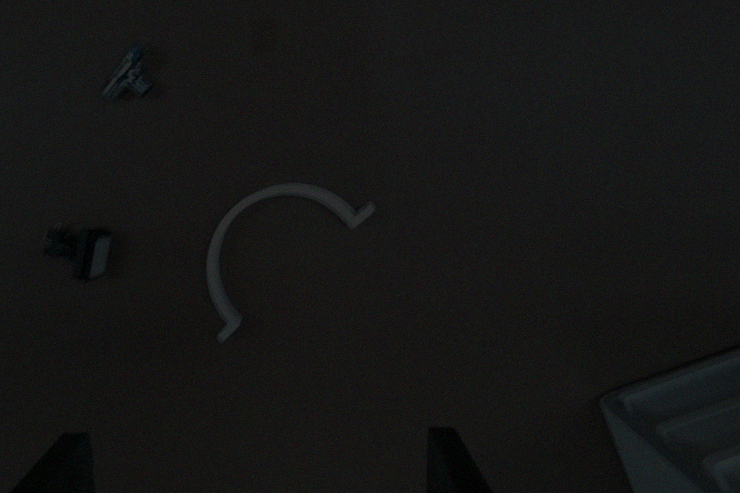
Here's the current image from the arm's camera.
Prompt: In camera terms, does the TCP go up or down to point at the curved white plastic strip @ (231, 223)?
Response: Up

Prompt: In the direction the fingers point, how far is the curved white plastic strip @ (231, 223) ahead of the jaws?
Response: About 40.0 cm

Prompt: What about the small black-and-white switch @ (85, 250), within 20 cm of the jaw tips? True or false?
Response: False

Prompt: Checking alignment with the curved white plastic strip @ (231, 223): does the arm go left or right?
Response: Left

